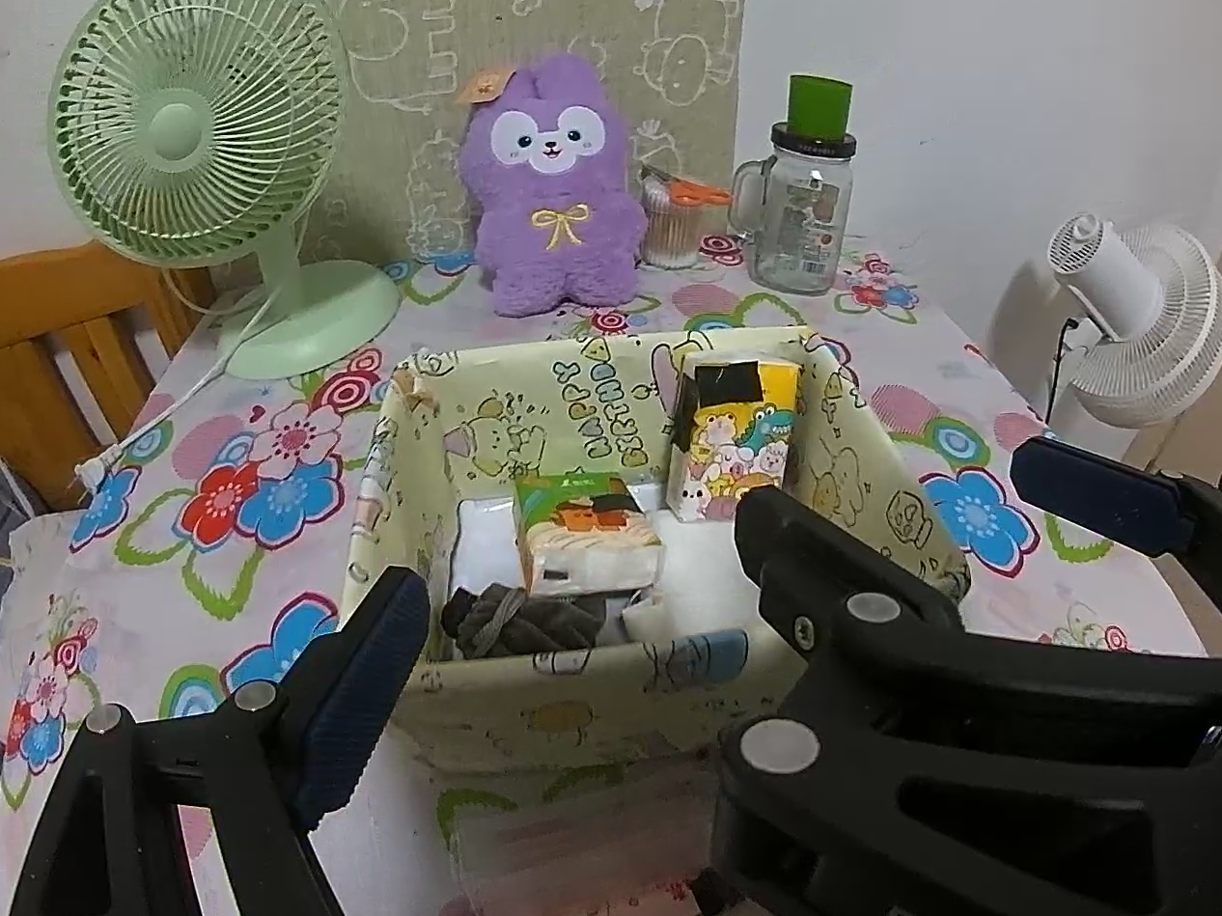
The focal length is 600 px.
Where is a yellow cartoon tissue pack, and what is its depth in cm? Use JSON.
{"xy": [737, 435], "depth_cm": 25.7}
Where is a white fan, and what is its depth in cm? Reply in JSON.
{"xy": [1137, 328], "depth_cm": 53.1}
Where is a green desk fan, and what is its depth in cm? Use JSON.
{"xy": [202, 124], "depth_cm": 24.1}
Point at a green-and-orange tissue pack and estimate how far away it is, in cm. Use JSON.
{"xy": [586, 541], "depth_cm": 22.6}
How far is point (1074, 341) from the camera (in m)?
0.586
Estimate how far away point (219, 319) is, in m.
0.469
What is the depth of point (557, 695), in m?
0.141
